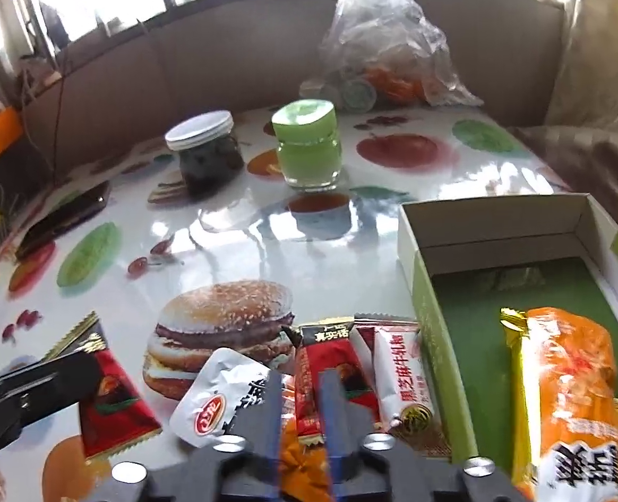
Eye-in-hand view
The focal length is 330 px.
depth to the spot at <216, 194>: 29.7 cm
the spot at <237, 377> camera depth: 14.8 cm
the spot at <551, 211> depth beyond the spot at <522, 349>: 5.3 cm
lens-to-spot at <414, 177> distance: 26.7 cm
the spot at <522, 349> distance from the spot at <137, 244>: 29.2 cm
the spot at <137, 244> z-depth: 26.3 cm
depth of the spot at <261, 154>: 34.7 cm
